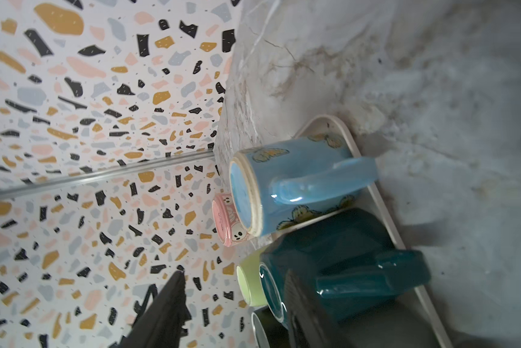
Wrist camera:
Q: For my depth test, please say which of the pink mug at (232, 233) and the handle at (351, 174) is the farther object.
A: The pink mug sits farther back.
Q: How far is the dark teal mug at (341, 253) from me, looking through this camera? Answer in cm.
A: I'd estimate 17.4 cm.
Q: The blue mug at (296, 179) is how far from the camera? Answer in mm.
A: The blue mug at (296, 179) sits about 150 mm away.
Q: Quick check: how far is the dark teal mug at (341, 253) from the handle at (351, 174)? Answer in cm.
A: roughly 6.9 cm
